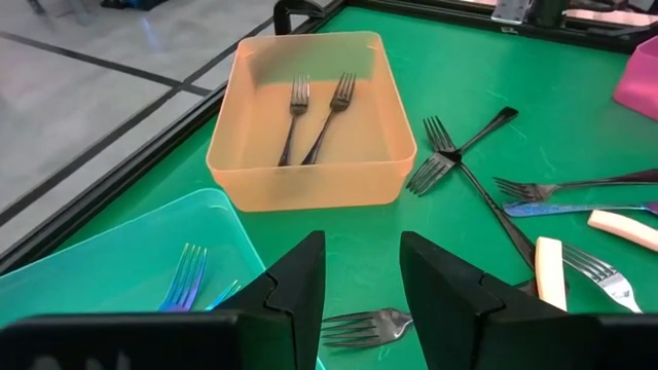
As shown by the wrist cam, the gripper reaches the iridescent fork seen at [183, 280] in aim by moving down.
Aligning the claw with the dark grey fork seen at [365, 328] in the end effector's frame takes 1.5cm to the right and 13.2cm down.
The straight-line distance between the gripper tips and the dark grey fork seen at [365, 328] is 17.0cm.
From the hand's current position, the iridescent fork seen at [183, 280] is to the left.
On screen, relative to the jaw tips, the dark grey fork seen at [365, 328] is lower.
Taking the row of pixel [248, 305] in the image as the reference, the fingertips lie above it.
